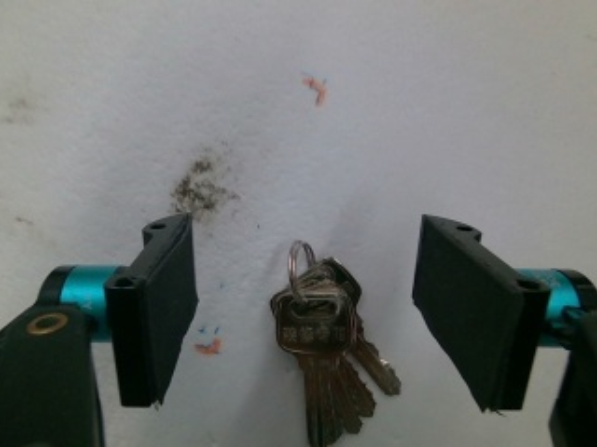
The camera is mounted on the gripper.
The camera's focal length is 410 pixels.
- Need depth of the surface at 566,302 from the camera. Use millimeters. No need to be exact.
= 79
- Along the viewing direction, how far away is the surface at 579,213 (millimeters)? No need to be exact.
= 153
- Which one is deeper in the image, the surface at 133,248 or the surface at 463,310?
= surface at 133,248
- What's the z-distance of the surface at 430,298 from the camera (millimeters)? No need to be exact.
= 99
- How far away from the viewer does the surface at 138,196 sit (millimeters)? No need to be exact.
= 138
- If you measured straight from the surface at 430,298 to the surface at 138,196 with a ruler, what would you get (millimeters)? No need to be exact.
= 99
